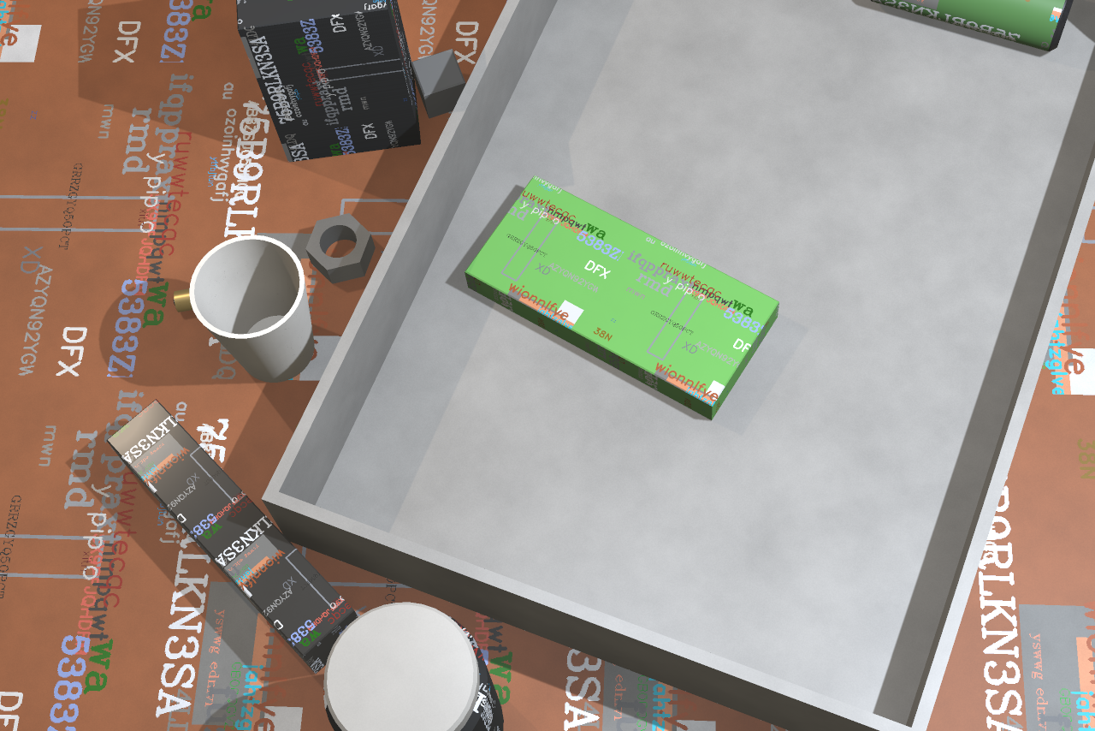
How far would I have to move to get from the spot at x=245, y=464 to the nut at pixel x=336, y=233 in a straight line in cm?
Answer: 17.0
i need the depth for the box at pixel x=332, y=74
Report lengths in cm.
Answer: 111.7
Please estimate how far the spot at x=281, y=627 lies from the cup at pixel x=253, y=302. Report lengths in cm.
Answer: 22.7
